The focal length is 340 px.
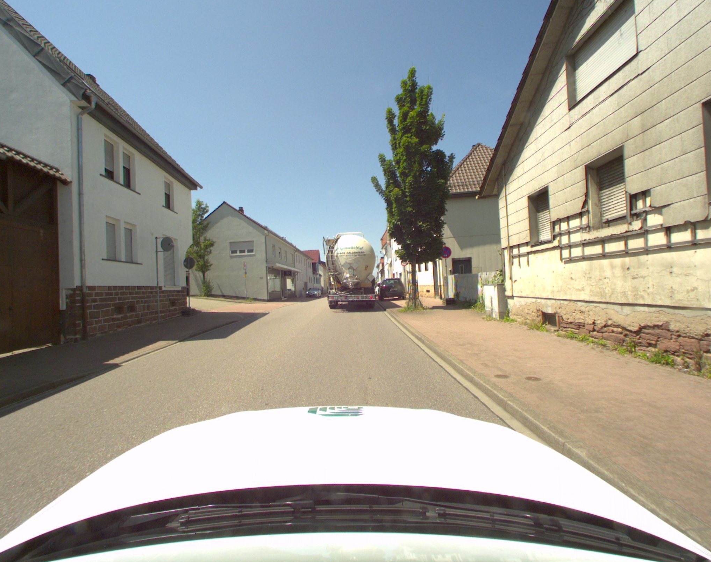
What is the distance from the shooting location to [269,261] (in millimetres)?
32954

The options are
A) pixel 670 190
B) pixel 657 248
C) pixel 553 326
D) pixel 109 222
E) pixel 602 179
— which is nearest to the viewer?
pixel 670 190

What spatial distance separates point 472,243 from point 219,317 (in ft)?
49.6

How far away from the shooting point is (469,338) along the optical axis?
7.85 m

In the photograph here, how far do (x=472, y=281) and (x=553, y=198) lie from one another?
7.27 m

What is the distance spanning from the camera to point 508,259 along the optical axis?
32.4 ft

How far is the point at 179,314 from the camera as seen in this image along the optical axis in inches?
642

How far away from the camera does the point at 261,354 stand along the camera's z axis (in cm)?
701

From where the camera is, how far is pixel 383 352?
7.01 meters

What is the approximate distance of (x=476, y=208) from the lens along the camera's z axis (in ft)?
69.6

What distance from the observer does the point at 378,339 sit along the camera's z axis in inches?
338

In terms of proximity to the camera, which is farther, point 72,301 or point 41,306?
point 72,301

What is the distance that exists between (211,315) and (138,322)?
15.1ft

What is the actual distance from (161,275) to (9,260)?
697cm

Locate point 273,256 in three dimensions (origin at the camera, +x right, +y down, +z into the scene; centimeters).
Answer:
(-878, -260, 3532)

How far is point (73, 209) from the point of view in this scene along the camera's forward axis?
9289 mm

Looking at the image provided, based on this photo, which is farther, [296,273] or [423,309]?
[296,273]

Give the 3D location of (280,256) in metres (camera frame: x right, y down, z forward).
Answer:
(-8.78, -2.83, 38.54)

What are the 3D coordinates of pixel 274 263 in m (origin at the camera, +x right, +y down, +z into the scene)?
(-7.71, -1.63, 31.55)

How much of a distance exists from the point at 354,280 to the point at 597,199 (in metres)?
10.5

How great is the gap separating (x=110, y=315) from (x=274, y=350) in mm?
7154

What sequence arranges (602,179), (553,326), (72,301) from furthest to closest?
1. (72,301)
2. (553,326)
3. (602,179)
